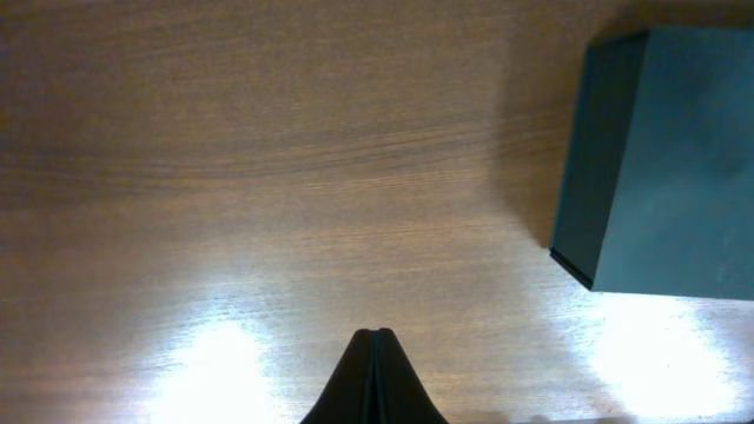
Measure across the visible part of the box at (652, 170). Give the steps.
Physical size ≈ 18.1 cm
Opposite edges: (652, 30), (652, 292)
Apparent size = 292 - 30 = 262 px
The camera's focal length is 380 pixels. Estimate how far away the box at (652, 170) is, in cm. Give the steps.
Distance = focal length · physical size / apparent size = 380 · 18.1 / 262 = 26.3 cm
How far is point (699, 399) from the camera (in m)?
0.40
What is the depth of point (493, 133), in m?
0.34
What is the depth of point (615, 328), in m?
0.38
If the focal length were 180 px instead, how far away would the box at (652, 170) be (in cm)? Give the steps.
Distance = focal length · physical size / apparent size = 180 · 18.1 / 262 = 12.4 cm
